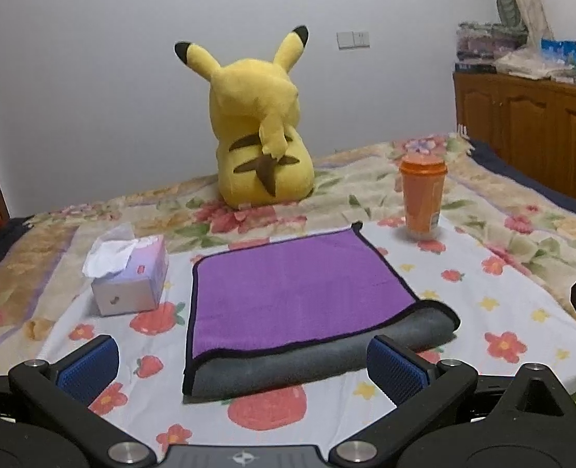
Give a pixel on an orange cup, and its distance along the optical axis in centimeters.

(x=422, y=194), 59.6 cm

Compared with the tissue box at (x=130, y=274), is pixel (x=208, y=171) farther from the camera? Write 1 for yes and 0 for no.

1

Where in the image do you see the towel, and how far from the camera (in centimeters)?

(x=299, y=290), 52.4 cm

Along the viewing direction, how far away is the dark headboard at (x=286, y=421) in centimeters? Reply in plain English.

I can't tell, because I don't see any dark headboard.

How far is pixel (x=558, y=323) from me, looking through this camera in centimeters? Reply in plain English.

I'd estimate 38.0 cm.

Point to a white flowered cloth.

(x=496, y=306)

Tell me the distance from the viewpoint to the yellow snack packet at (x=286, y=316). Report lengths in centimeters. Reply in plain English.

This photo doesn't show any yellow snack packet.

